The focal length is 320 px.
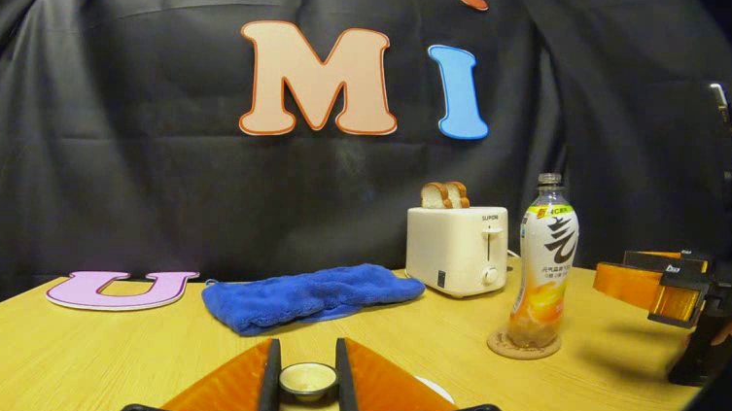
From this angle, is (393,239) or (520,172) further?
(520,172)

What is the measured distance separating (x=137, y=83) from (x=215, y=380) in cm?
77.1

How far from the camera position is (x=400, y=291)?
0.508 m

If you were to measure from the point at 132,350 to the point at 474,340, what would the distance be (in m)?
0.412

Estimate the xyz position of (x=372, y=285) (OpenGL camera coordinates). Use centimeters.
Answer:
(1.4, -15.1, -50.7)

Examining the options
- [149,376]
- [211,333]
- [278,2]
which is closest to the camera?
[149,376]

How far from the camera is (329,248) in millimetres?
733

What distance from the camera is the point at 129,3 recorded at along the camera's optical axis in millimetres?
487

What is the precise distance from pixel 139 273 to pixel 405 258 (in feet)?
2.187

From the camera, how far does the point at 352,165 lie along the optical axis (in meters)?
0.727

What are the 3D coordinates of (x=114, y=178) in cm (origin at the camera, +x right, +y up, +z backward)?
(-57.2, 7.2, -54.0)

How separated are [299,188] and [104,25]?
771 millimetres

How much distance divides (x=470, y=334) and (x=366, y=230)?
43.7 centimetres

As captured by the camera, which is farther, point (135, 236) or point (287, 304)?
point (135, 236)

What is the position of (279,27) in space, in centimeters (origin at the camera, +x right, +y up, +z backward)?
(-18.7, 48.7, -61.1)

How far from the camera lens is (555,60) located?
93.6 centimetres

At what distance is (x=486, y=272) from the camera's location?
522 mm

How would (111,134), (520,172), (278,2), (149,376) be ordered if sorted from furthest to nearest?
(520,172)
(278,2)
(111,134)
(149,376)

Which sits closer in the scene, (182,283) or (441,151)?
(182,283)

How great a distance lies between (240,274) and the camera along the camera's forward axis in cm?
67.9

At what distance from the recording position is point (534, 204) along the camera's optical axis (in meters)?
0.320

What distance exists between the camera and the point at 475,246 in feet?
1.721

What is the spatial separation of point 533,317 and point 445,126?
2.091 feet
